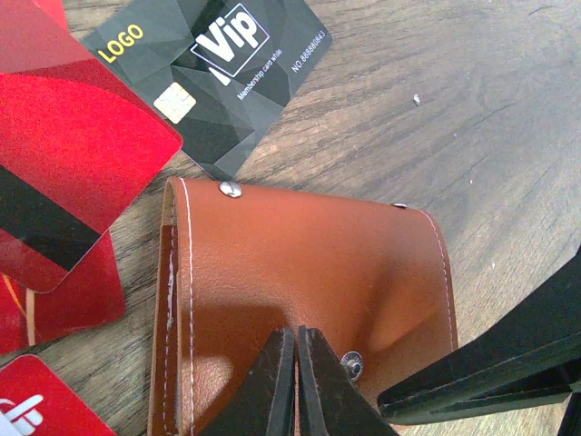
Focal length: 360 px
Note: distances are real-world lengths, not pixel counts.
Distance (the point at x=369, y=34, the point at x=24, y=21) = 0.133 metres
Distance (the point at x=283, y=250, the point at x=279, y=321) = 0.020 metres
Distance (the point at x=310, y=340, the point at x=414, y=309) = 0.059 metres
the point at x=113, y=351 depth (from camera) = 0.088 metres
the point at x=283, y=250 distance from lens = 0.102 metres
